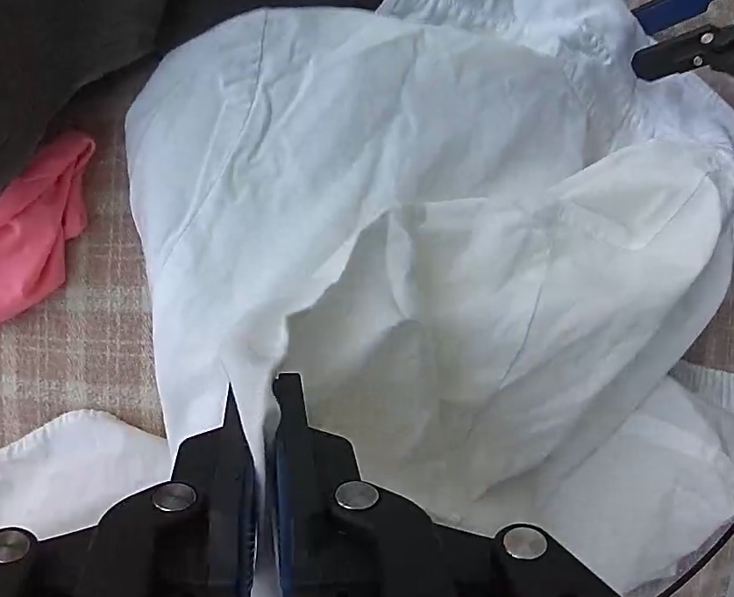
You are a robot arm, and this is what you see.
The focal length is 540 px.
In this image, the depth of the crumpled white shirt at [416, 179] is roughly 0.219 m.
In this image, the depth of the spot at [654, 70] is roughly 0.224 m.
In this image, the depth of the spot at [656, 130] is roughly 0.240 m.
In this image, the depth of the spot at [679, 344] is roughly 0.227 m.
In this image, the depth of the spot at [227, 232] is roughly 0.214 m.
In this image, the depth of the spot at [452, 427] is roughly 0.202 m.
